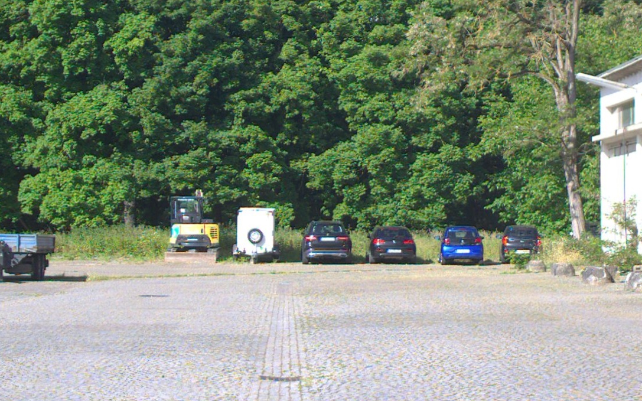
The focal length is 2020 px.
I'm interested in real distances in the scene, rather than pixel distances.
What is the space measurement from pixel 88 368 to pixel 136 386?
225 cm

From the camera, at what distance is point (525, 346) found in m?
24.4

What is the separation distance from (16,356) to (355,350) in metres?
4.19

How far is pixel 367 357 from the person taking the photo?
2404cm

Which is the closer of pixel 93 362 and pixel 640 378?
pixel 640 378

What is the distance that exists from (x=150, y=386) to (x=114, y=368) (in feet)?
6.96

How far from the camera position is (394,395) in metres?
18.6

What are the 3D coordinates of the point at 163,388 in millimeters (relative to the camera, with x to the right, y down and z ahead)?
(-1562, 1844, 19979)

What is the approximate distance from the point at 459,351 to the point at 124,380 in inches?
204

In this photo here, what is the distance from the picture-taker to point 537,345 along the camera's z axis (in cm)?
2459

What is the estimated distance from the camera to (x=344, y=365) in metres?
22.8

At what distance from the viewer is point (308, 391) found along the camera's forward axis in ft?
64.9

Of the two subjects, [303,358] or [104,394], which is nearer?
[104,394]

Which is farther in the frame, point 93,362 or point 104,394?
point 93,362

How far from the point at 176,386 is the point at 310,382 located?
1974 mm

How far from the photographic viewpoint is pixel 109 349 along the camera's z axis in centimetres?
2531

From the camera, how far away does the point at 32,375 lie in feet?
68.7

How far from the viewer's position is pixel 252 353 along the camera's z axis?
82.0 feet

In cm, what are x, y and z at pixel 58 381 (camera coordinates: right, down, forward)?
(-266, 182, 2042)

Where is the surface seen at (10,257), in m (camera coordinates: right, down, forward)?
(-8.84, 1.62, 57.55)

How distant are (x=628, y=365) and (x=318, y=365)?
3.77 metres
